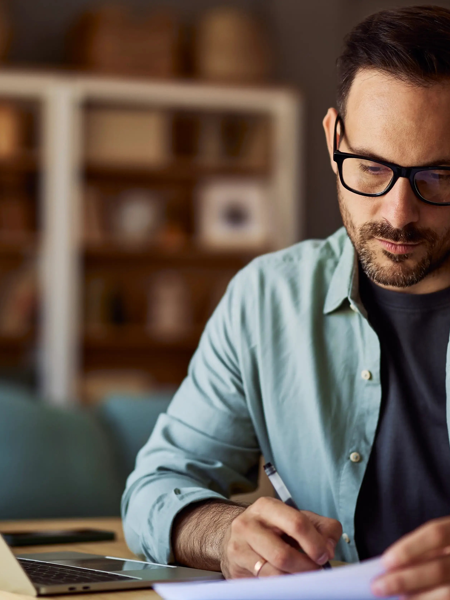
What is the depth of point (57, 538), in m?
1.406
